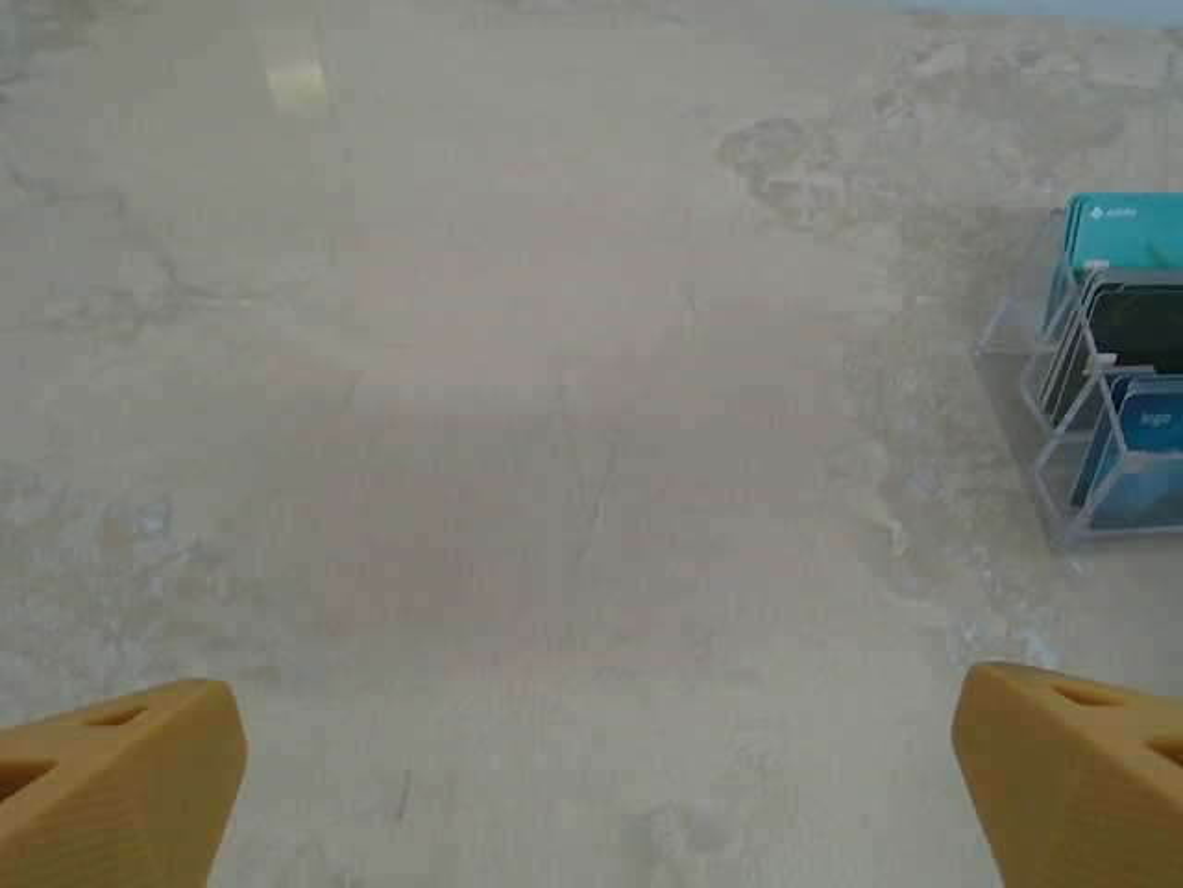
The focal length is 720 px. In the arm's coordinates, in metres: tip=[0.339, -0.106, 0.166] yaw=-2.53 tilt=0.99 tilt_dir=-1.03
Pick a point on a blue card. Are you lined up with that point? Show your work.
Blue card: at (1146, 437)
Where the gripper would land if lowered vertically: (534, 796)
Error right in the picture ≈ 0.216 m
Error up in the picture ≈ 0.118 m
Picture right, in the arm's axes = (cos(yaw), sin(yaw)) = (cos(-2.53), sin(-2.53)) = (-0.819, -0.574)
Picture up, in the arm's axes = (-sin(yaw), cos(yaw)) = (0.574, -0.819)
Move = error right · picture right + error up · picture up = 0.216 · (-0.819, -0.574) + 0.118 · (0.574, -0.819) = (-0.109, -0.221) m
Target = tip + move = (0.339, -0.106) + (-0.109, -0.221) = (0.230, -0.327) m
Distance to move = √((-0.109)² + (-0.221)²) = 0.246 m
Lined up (within 0.02 m)? 0.246 ≥ 0.02, so no
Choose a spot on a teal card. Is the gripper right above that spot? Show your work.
Teal card: at (1132, 228)
Where the gripper would land if lowered vertically: (534, 796)
Error right in the picture ≈ 0.218 m
Error up in the picture ≈ 0.194 m
Picture right, in the arm's axes = (cos(yaw), sin(yaw)) = (cos(-2.53), sin(-2.53)) = (-0.819, -0.574)
Picture up, in the arm's axes = (-sin(yaw), cos(yaw)) = (0.574, -0.819)
Move = error right · picture right + error up · picture up = 0.218 · (-0.819, -0.574) + 0.194 · (0.574, -0.819) = (-0.067, -0.284) m
Target = tip + move = (0.339, -0.106) + (-0.067, -0.284) = (0.272, -0.390) m
Distance to move = √((-0.067)² + (-0.284)²) = 0.292 m
Lined up (within 0.02 m)? 0.292 ≥ 0.02, so no
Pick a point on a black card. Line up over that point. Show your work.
Black card: at (1137, 319)
Where the gripper would land if lowered vertically: (534, 796)
Error right in the picture ≈ 0.213 m
Error up in the picture ≈ 0.157 m
Picture right, in the arm's axes = (cos(yaw), sin(yaw)) = (cos(-2.53), sin(-2.53)) = (-0.819, -0.574)
Picture up, in the arm's axes = (-sin(yaw), cos(yaw)) = (0.574, -0.819)
Move = error right · picture right + error up · picture up = 0.213 · (-0.819, -0.574) + 0.157 · (0.574, -0.819) = (-0.084, -0.251) m
Target = tip + move = (0.339, -0.106) + (-0.084, -0.251) = (0.255, -0.357) m
Distance to move = √((-0.084)² + (-0.251)²) = 0.265 m
Already lined up (within 0.02 m)? 0.265 ≥ 0.02, so no
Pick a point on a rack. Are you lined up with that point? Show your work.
Rack: at (1054, 370)
Where the gripper would land if lowered vertically: (534, 796)
Error right in the picture ≈ 0.194 m
Error up in the picture ≈ 0.149 m
Picture right, in the arm's axes = (cos(yaw), sin(yaw)) = (cos(-2.53), sin(-2.53)) = (-0.819, -0.574)
Picture up, in the arm's axes = (-sin(yaw), cos(yaw)) = (0.574, -0.819)
Move = error right · picture right + error up · picture up = 0.194 · (-0.819, -0.574) + 0.149 · (0.574, -0.819) = (-0.073, -0.233) m
Target = tip + move = (0.339, -0.106) + (-0.073, -0.233) = (0.266, -0.339) m
Distance to move = √((-0.073)² + (-0.233)²) = 0.244 m
Lined up (within 0.02 m)? 0.244 ≥ 0.02, so no
